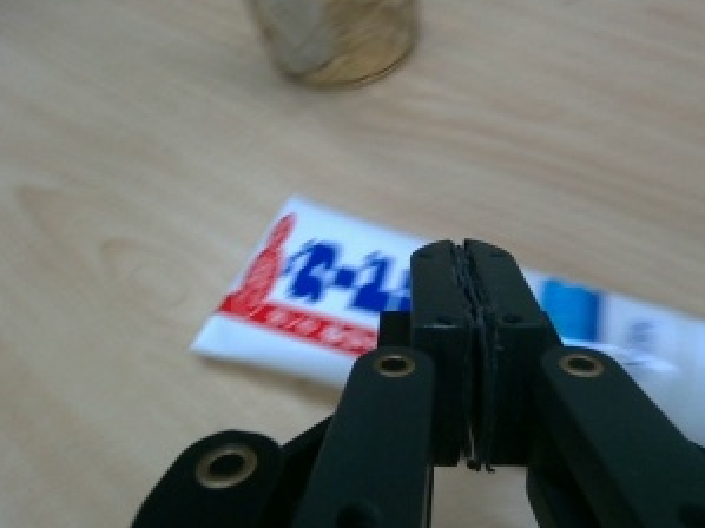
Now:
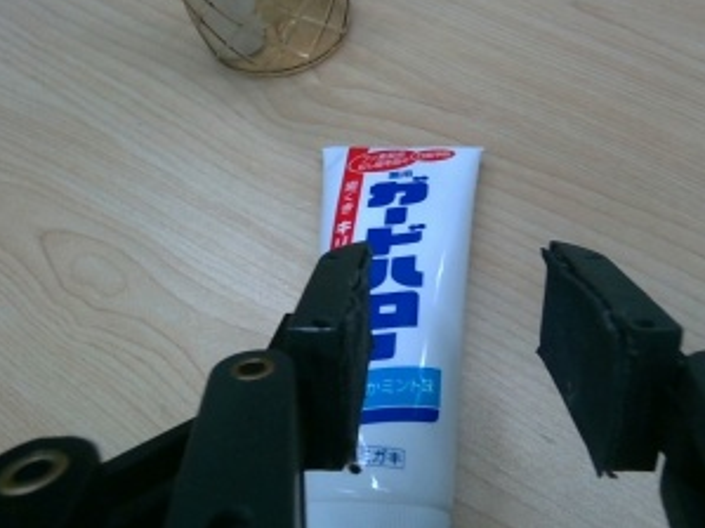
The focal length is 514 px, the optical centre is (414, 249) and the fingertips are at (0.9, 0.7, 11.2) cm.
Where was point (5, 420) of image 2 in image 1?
[57, 436]
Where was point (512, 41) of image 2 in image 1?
[589, 49]
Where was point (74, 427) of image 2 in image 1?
[127, 446]
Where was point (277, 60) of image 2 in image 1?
[342, 72]
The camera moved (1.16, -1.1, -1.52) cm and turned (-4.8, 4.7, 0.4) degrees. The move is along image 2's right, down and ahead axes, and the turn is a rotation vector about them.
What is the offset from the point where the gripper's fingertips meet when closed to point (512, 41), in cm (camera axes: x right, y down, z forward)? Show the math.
Same point in image 1: (589, 49)
Lens distortion: small
With the camera's turn undone = (589, 49) rotated by (4.8, -4.7, -0.4) degrees = (547, 2)
Disparity in y = 2 − 41 = -39 px
Pixels from centre = 2 − 249 = -247 px
Depth = (focal length × move down − pixels from centre × move ahead) / disparity = (514 × (-1.1) − (-247) × (-1.52)) / (-39) = (-565.4 − 375.44) / (-39) = -940.84 / (-39) = 24.1 cm
Right of the camera = (x − centre x) × depth / focal length = (512 − 414) × 24.1 / 514 = 4.6 cm
Down from the camera = (y − centre y) × depth / focal length = (41 − 249) × 24.1 / 514 = -9.8 cm
From the fingertips = (right, down, depth) − fingertips = (4.6, -9.8, 24.1) − (0.9, 0.7, 11.2) = (3.7, -10.5, 12.9) cm
Between the fingers? no
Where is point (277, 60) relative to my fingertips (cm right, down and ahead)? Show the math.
Same point in image 1: (342, 72)
Lens distortion: small
With the camera's turn undone = (342, 72) rotated by (4.8, -4.7, -0.4) degrees = (294, 20)
Disparity in y = 20 − 60 = -40 px
Pixels from centre = 20 − 249 = -229 px
Depth = (focal length × move down − pixels from centre × move ahead) / disparity = (514 × (-1.1) − (-229) × (-1.52)) / (-40) = (-565.4 − 348.08) / (-40) = -913.48 / (-40) = 22.8 cm
Right of the camera = (x − centre x) × depth / focal length = (277 − 414) × 22.8 / 514 = -6.1 cm
Down from the camera = (y − centre y) × depth / focal length = (60 − 249) × 22.8 / 514 = -8.4 cm
From the fingertips = (right, down, depth) − fingertips = (-6.1, -8.4, 22.8) − (0.9, 0.7, 11.2) = (-7.0, -9.1, 11.6) cm
Between the fingers? no
